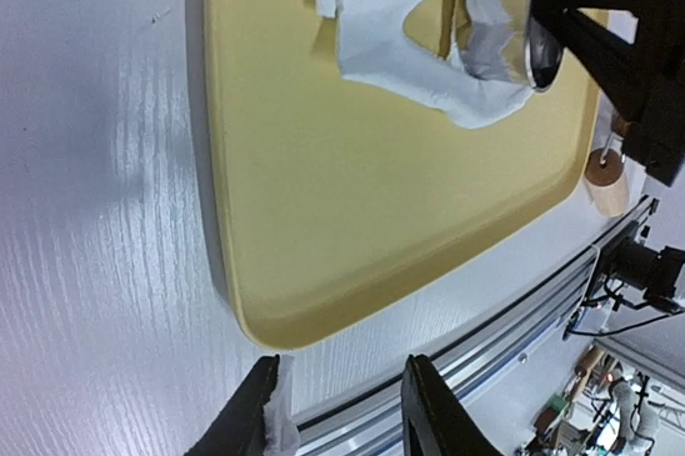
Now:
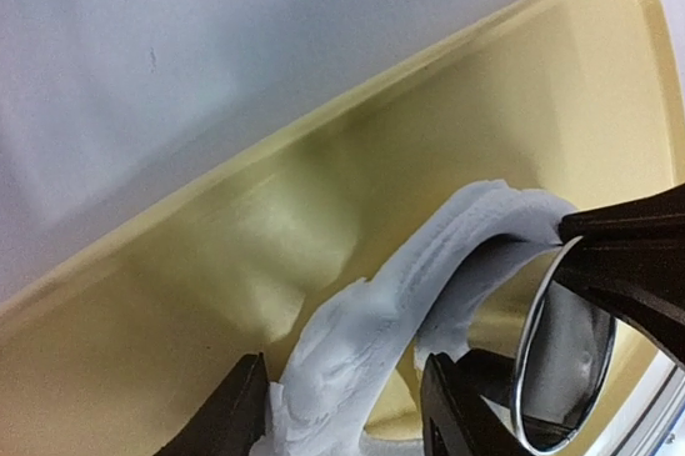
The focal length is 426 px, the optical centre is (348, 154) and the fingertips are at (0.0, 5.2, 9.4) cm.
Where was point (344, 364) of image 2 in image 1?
out of view
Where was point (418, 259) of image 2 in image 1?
out of view
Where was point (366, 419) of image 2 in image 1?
[416, 10]
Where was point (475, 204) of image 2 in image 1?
out of view
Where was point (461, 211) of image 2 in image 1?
out of view
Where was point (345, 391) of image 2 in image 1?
out of view
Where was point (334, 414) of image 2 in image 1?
out of view
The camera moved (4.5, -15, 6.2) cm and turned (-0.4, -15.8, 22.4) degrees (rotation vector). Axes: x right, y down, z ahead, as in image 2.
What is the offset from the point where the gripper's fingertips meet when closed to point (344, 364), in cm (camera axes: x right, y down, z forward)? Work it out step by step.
Match in image 1: out of view, so can't triangulate
Depth by eye ~ 9.6 cm
Right of the camera ~ -0.1 cm
Down from the camera ~ 5.2 cm
From the fingertips = (right, down, depth) - fingertips = (-0.1, 5.2, 9.6) - (0.0, 5.2, 9.4) = (-0.1, 0.0, 0.2) cm
Is that point where the fingertips would close? yes
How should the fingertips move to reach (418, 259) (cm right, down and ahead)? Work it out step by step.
Match in image 1: out of view, so can't triangulate
Depth by eye ~ 10.4 cm
Right of the camera = (x - centre x) * depth / focal length = (418 - 348) * 10.4 / 426 = 1.7 cm
Down from the camera = (y - centre y) * depth / focal length = (259 - 154) * 10.4 / 426 = 2.6 cm
From the fingertips = (right, down, depth) - fingertips = (1.7, 2.6, 10.4) - (0.0, 5.2, 9.4) = (1.7, -2.6, 1.0) cm
Is that point where the fingertips would close? no
